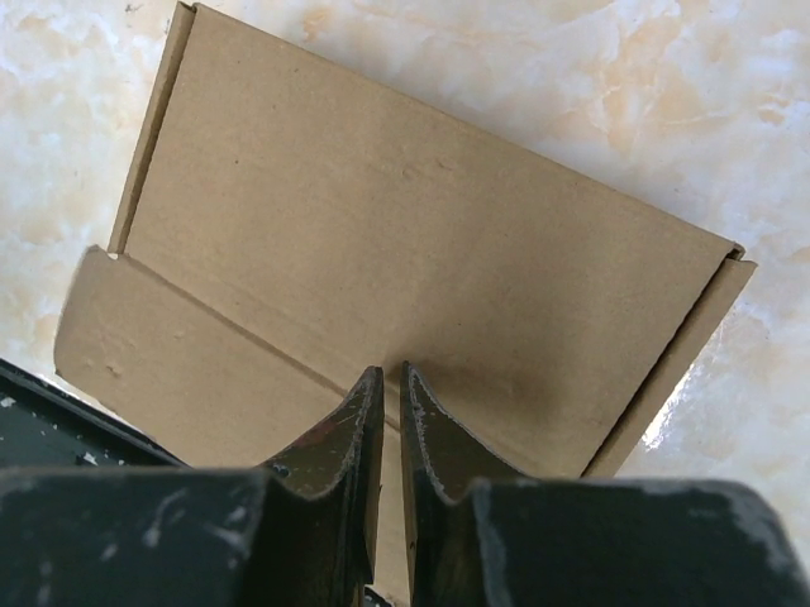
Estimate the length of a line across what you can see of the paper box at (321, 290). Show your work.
Actual size ~ 18.2 cm
Endpoints: (122, 201), (640, 433)
Apparent size = sqrt((640 - 122)**2 + (433 - 201)**2) = 568 px
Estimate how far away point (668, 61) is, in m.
0.163
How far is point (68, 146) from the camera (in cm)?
24.5
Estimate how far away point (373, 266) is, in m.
0.148
